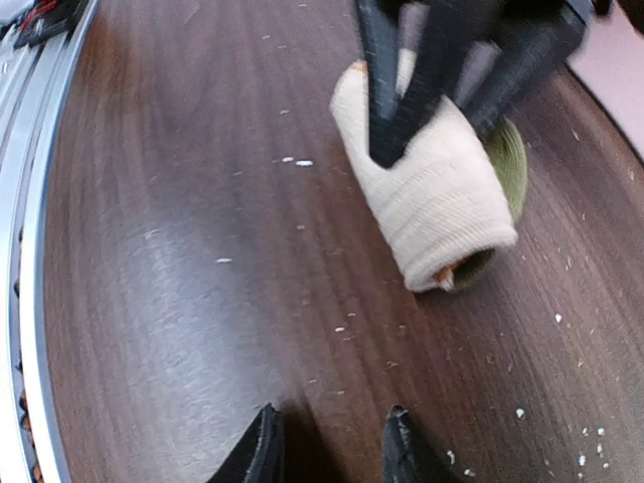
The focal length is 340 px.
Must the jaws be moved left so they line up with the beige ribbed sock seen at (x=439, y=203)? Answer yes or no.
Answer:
no
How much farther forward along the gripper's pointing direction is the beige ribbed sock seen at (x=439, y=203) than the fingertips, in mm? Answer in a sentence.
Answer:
The forward offset of the beige ribbed sock seen at (x=439, y=203) from the gripper's fingertips along the approach axis is 25mm.
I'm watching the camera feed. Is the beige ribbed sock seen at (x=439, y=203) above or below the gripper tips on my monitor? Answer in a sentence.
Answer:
The beige ribbed sock seen at (x=439, y=203) appears above the gripper tips in the image.
